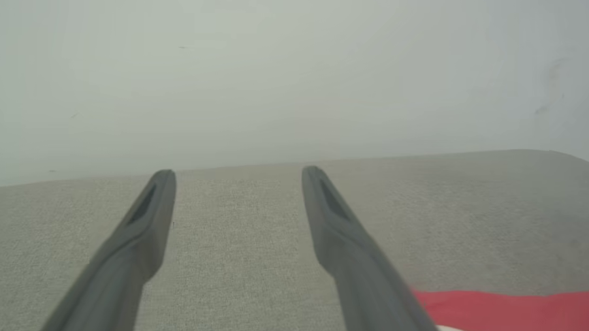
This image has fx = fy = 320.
Operator: From the camera's point of view, which is nearer: the garment at (524,322) or the point at (65,20)?
Robot: garment at (524,322)
Operator: Please tell me the depth of the point at (160,74) as seen from the camera. Report lengths in centimeters. Just the number.
Robot: 55.3
Operator: Depth-wise, how much farther is the point at (225,78) than the point at (508,262) (centimeters)? Just the number.
Robot: 23.6
Operator: Estimate depth: the point at (114,4). Report lengths in centimeters. Just the number.
Robot: 48.1
Operator: I want to know how far the garment at (524,322) is from the point at (414,235). Report lengths in centimeters. Just the number.
Robot: 11.9
